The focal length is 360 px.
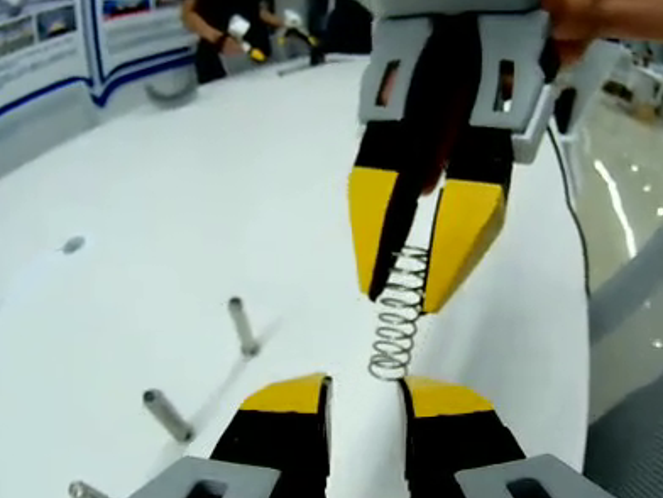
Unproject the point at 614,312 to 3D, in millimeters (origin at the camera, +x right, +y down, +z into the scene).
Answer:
(270, 71, 264)

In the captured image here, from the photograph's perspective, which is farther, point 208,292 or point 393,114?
point 208,292

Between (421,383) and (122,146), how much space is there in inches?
32.51

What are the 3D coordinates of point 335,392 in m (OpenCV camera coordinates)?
(0.002, 0.106, 0.252)

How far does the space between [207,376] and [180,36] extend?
259.2 centimetres

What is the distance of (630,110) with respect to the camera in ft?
12.253

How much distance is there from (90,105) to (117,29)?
1.331 m

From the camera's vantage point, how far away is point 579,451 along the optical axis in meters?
0.182

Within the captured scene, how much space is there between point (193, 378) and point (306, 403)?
0.209 metres

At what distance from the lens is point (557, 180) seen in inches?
19.56

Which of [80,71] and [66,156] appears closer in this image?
[66,156]

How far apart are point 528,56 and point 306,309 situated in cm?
26.6

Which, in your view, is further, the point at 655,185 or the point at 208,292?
the point at 655,185

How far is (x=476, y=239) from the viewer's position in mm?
109

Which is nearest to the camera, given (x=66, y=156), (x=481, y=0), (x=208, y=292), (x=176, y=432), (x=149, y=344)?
(x=481, y=0)

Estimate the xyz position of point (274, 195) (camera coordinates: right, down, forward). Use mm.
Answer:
(-78, -72, 484)

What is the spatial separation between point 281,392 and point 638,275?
0.330 meters

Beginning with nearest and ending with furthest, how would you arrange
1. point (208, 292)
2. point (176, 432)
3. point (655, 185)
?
point (176, 432) < point (208, 292) < point (655, 185)

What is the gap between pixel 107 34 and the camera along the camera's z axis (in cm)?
157.4

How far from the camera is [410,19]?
5.31 inches

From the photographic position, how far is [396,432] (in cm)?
22.2

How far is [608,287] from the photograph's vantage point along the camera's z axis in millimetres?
276

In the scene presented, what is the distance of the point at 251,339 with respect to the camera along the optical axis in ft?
0.895
